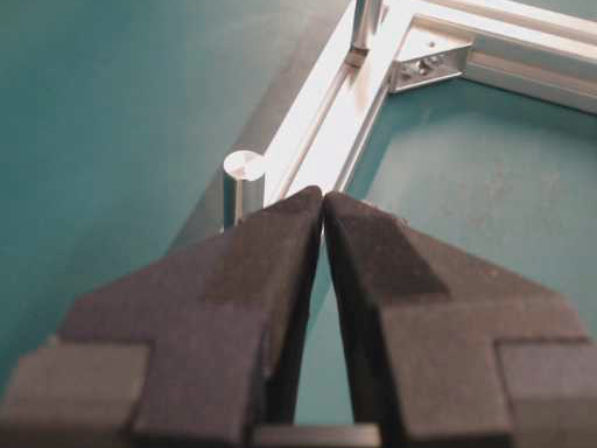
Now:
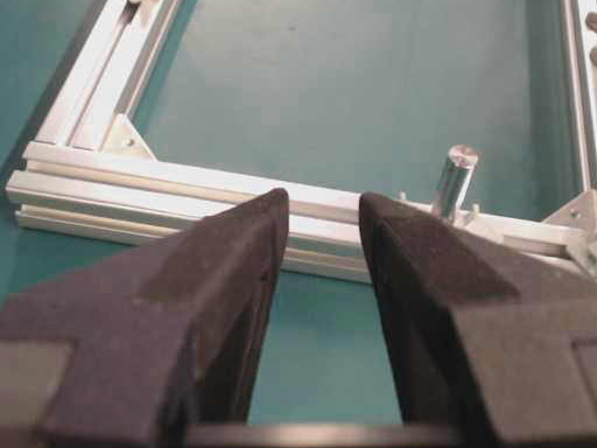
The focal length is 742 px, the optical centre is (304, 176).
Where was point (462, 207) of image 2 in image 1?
out of view
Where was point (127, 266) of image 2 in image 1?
on the gripper
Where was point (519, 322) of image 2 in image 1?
on the gripper
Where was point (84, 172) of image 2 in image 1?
out of view
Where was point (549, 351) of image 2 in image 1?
on the gripper
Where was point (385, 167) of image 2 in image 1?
out of view
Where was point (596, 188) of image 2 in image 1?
out of view
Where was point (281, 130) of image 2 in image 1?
out of view
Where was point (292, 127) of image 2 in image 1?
out of view
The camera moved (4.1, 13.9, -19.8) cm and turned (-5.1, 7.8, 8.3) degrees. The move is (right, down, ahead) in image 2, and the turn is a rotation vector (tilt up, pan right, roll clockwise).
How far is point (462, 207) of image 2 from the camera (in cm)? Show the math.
Match in image 1: out of view, so can't triangulate
Depth by eye ≈ 38.5 cm
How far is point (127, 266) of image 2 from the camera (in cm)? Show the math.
Match in image 1: it moves with the camera, so can't triangulate
Depth by eye ≈ 9.3 cm
